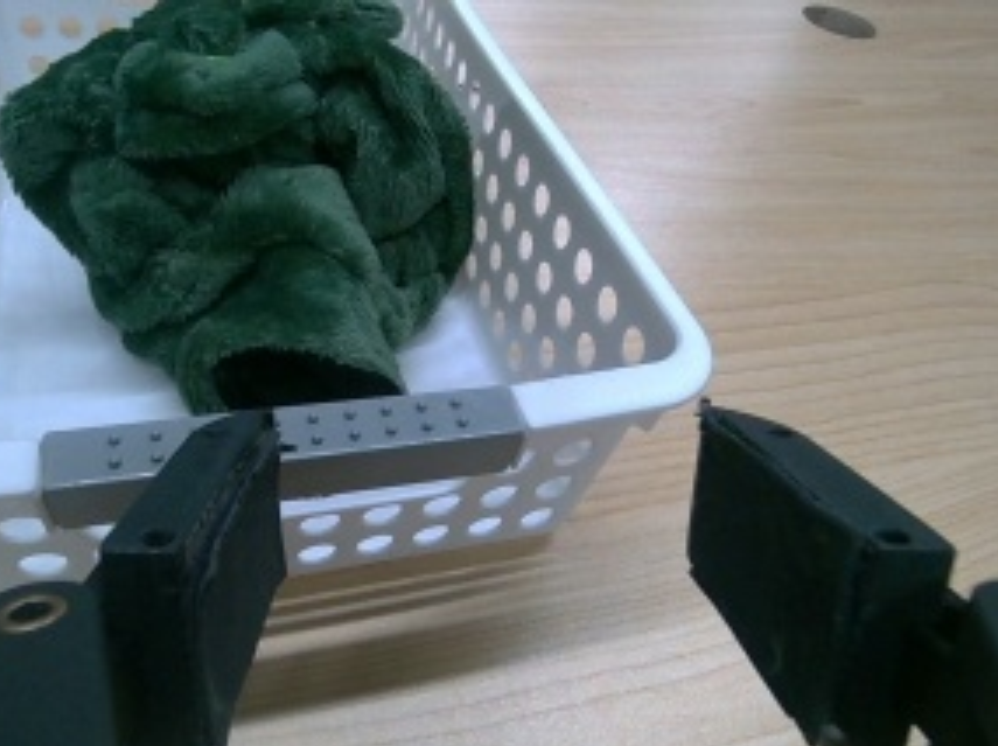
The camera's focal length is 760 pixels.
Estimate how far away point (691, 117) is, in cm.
38.0
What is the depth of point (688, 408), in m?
0.248
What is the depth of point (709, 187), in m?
0.339
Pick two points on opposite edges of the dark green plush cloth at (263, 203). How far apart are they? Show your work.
True span ≈ 11.7 cm
Endpoints: (95, 303), (445, 97)
Apparent span = sqrt((445 - 95)^2 + (303 - 97)^2) = 406 px
